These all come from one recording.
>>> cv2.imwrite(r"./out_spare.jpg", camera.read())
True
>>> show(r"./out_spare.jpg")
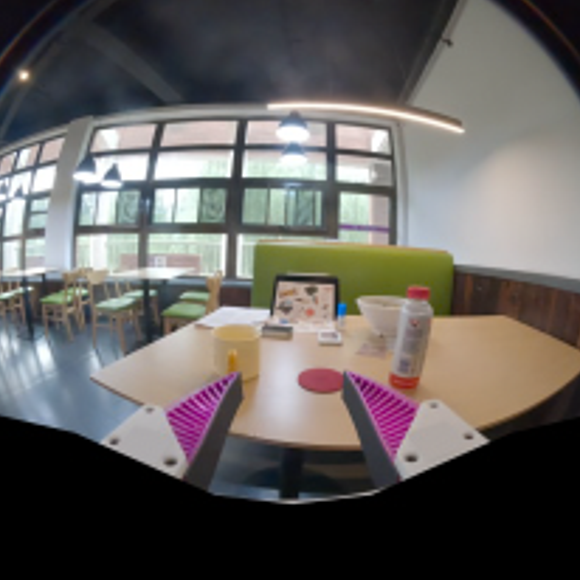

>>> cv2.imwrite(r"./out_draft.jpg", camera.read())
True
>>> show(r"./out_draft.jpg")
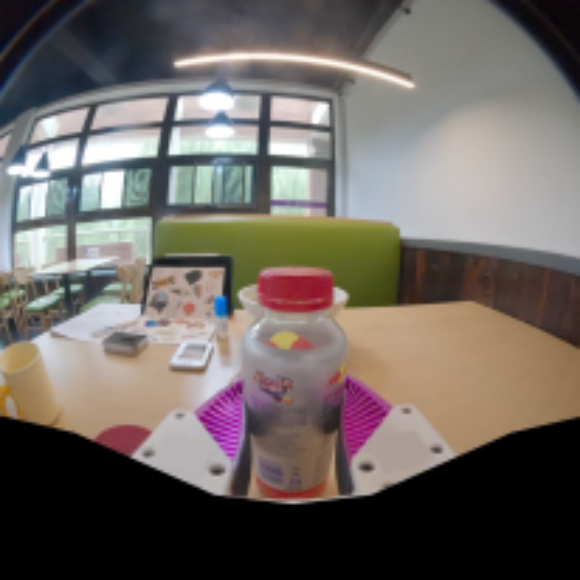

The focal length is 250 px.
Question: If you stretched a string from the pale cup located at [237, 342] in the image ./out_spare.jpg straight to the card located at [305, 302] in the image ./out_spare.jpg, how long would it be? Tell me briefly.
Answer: 1.7 ft or so.

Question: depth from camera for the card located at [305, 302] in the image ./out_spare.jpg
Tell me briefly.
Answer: The card located at [305, 302] in the image ./out_spare.jpg sits about 2.9 ft away.

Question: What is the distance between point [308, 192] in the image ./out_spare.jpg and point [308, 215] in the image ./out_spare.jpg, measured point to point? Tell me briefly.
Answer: I'd say 1.0 ft.

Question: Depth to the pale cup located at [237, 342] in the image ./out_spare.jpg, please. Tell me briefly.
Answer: 1.3 ft.

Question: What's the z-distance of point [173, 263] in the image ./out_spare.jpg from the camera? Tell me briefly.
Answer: The depth is 10.5 ft.

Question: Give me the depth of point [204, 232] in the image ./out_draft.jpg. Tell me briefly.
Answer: I'd estimate 3.7 ft.

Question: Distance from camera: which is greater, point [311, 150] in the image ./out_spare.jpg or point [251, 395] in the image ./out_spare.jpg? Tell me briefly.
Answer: Point [311, 150] in the image ./out_spare.jpg is further.

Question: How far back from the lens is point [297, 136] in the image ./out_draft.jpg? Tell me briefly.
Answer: Approximately 8.8 ft.

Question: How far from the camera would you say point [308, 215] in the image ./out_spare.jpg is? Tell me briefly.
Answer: The camera is 10.4 ft from point [308, 215] in the image ./out_spare.jpg.

